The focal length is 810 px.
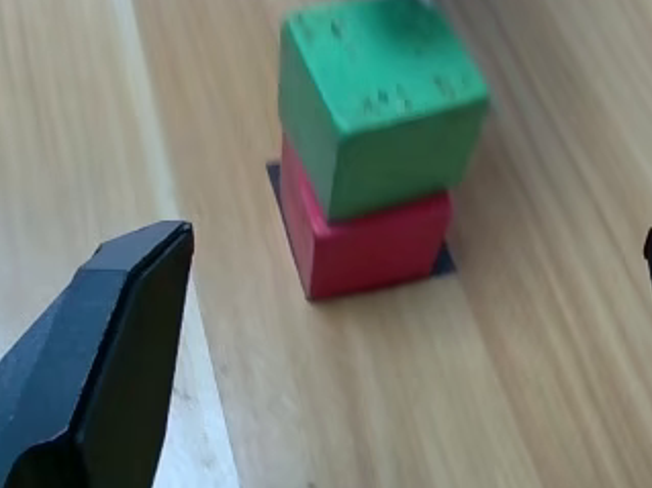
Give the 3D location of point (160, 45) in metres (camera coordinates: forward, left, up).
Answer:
(0.297, 0.061, 0.073)

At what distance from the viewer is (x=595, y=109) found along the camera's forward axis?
29.8cm

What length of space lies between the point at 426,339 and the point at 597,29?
16.0 cm

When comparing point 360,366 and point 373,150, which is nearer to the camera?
point 373,150

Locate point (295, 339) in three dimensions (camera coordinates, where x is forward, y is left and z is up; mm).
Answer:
(241, 9, -28)

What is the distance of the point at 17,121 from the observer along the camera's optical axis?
274 millimetres

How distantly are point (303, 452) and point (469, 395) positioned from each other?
51 millimetres

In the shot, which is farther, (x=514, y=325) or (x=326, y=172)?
(x=514, y=325)

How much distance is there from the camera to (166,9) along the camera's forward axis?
30.6 cm

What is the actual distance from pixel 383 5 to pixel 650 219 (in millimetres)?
130

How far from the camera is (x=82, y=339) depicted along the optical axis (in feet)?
0.294

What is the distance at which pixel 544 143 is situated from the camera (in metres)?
0.287

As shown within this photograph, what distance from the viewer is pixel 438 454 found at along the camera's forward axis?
0.742 feet

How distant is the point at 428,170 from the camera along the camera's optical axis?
209mm

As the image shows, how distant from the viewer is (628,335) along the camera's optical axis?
25.0 cm

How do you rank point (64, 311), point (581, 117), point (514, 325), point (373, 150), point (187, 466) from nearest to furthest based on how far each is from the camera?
1. point (64, 311)
2. point (373, 150)
3. point (187, 466)
4. point (514, 325)
5. point (581, 117)

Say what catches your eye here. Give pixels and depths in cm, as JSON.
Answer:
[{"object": "light green cube", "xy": [381, 105], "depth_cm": 18.8}, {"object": "bright red cube", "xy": [368, 248], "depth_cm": 22.7}]

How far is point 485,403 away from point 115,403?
0.535 ft
